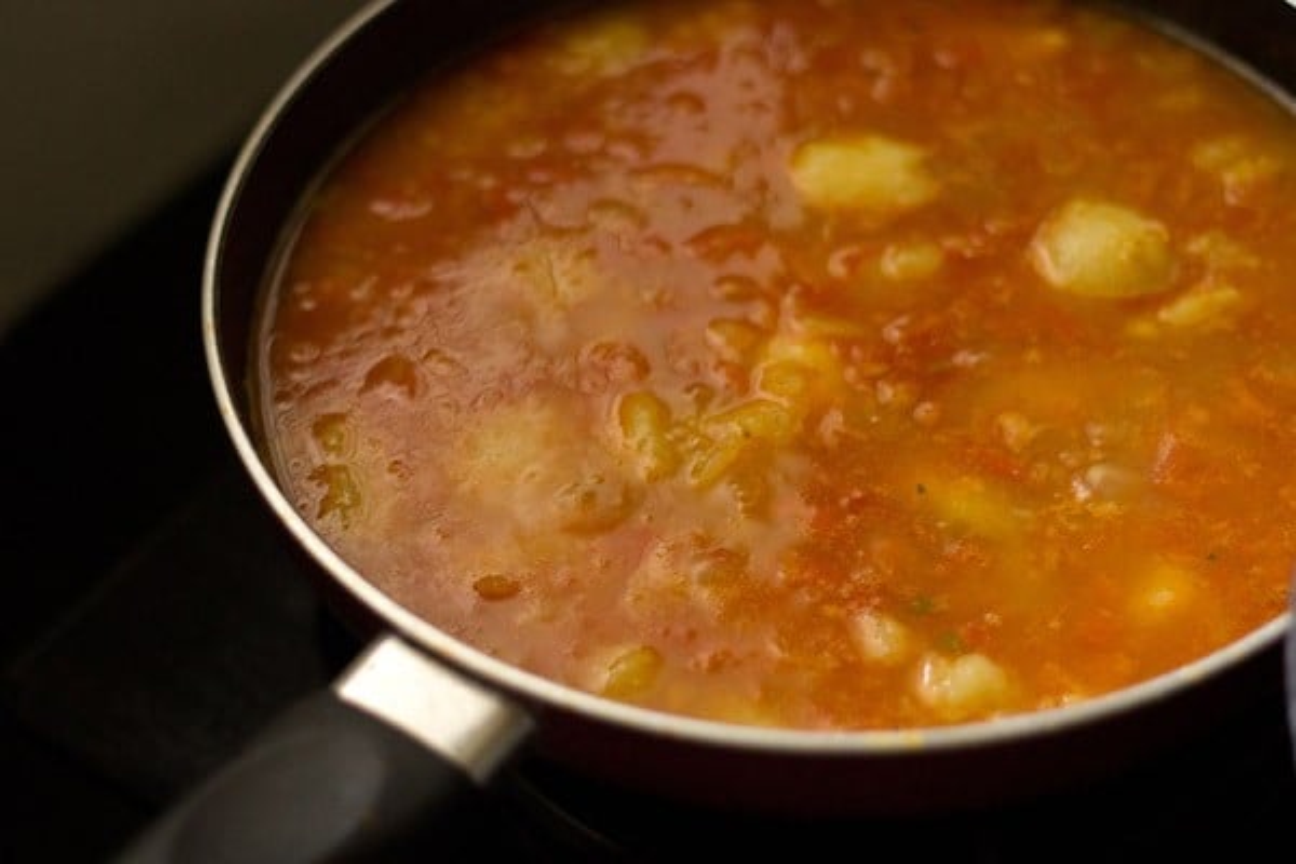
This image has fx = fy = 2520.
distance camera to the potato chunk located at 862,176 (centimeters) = 58
